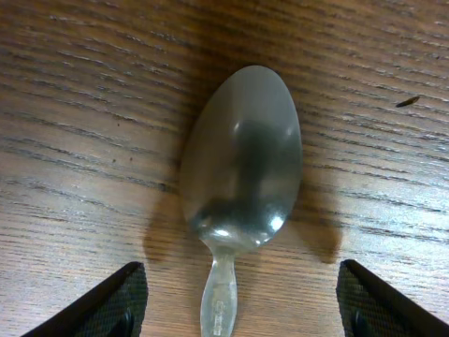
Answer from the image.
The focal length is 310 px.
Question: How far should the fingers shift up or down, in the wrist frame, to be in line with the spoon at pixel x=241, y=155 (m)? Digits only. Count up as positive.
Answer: 0.044

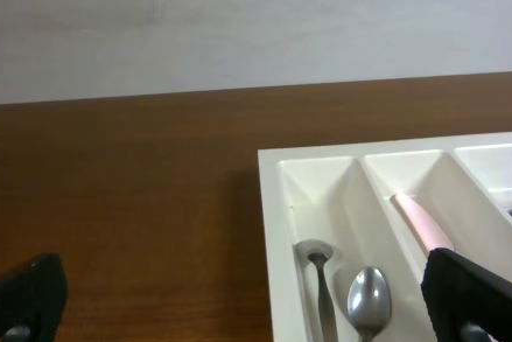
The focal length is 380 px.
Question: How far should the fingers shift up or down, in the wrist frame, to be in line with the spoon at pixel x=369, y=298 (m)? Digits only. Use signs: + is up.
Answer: -0.137

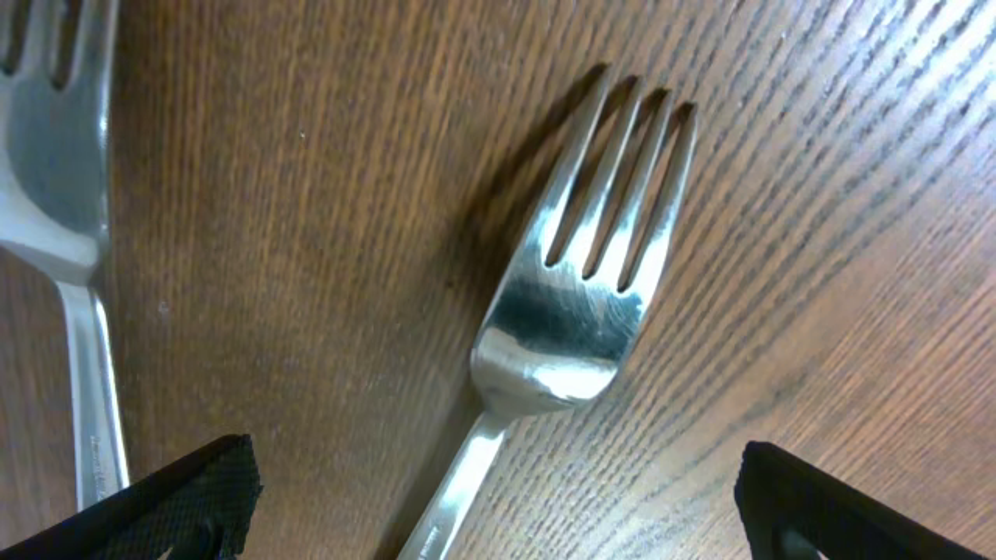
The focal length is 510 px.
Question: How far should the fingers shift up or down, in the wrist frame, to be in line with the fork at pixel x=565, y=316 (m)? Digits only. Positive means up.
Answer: 0.028

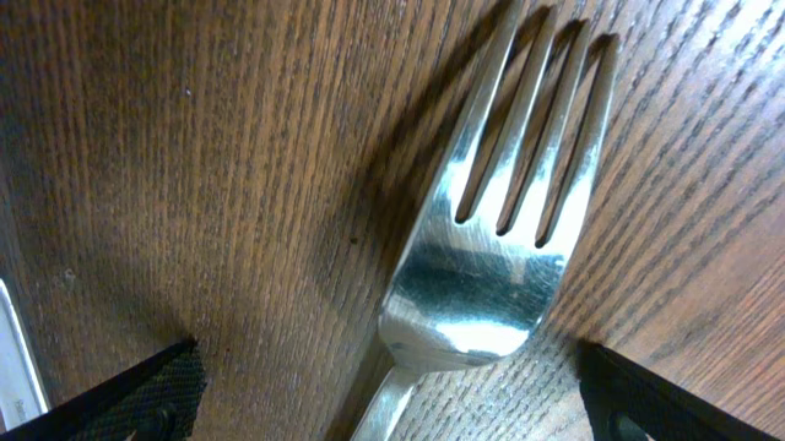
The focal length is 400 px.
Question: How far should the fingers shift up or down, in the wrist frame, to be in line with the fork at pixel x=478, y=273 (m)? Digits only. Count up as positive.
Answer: 0.036

